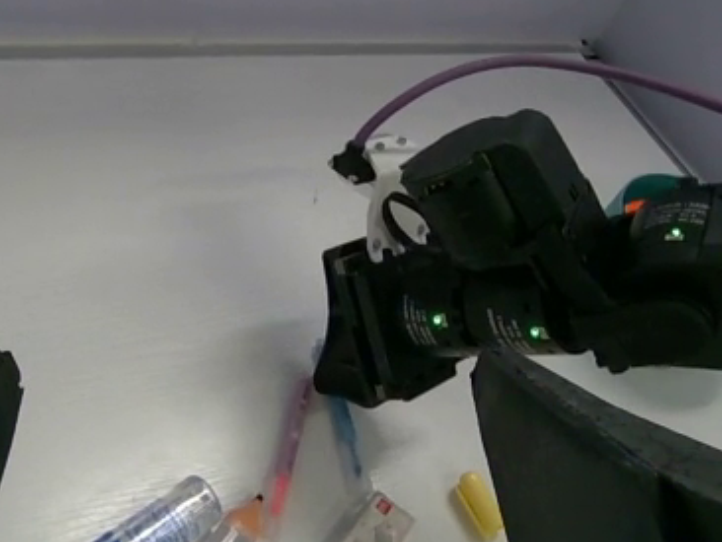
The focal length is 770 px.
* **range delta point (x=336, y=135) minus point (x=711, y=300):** 0.378 m
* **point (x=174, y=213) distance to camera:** 0.586 m
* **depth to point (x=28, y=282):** 0.502 m
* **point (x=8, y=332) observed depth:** 0.475 m
